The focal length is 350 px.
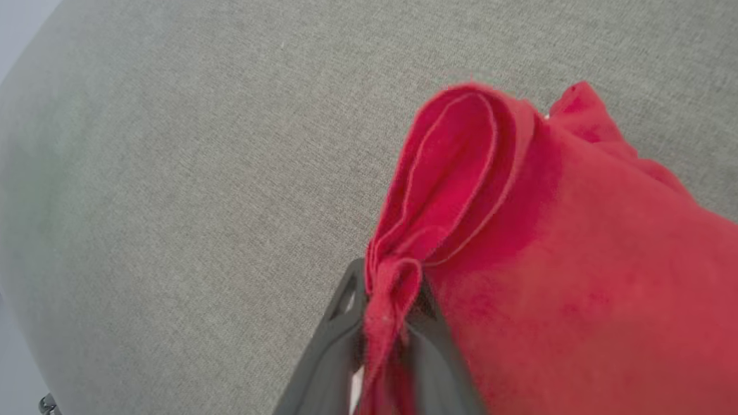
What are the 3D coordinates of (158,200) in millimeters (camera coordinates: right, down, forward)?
(-126, -4, 212)

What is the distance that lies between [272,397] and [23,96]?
0.389m

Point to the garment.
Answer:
(598,271)

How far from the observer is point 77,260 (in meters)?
0.234

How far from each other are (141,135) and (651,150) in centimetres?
28.2

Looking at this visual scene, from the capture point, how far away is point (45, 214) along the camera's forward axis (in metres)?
0.263

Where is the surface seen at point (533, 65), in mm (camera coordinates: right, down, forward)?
(75, -65, 156)

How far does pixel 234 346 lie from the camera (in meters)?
0.168

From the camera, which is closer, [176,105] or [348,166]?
[348,166]

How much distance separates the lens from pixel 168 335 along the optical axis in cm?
18.6

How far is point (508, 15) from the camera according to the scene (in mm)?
170

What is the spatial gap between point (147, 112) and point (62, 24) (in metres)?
0.243

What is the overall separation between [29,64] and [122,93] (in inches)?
8.06

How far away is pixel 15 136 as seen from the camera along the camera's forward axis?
31.4cm

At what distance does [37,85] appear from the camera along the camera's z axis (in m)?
0.324

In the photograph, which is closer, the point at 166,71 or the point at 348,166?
the point at 348,166

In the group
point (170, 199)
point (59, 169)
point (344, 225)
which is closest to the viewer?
point (344, 225)

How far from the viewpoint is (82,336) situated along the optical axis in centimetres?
21.6
